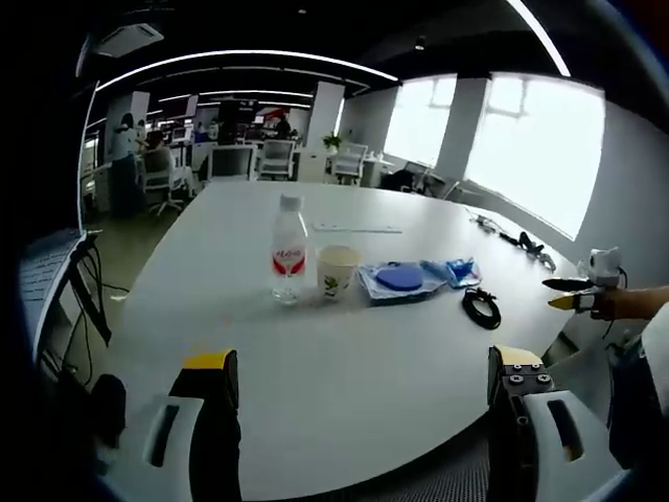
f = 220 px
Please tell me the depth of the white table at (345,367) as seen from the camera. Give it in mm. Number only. 268
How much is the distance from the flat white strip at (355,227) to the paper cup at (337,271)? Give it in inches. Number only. 14.7
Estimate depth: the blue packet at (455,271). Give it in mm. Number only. 515
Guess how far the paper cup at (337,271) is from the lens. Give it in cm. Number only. 33.9
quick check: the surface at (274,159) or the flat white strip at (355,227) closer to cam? flat white strip at (355,227)
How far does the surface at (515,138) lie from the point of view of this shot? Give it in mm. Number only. 1868
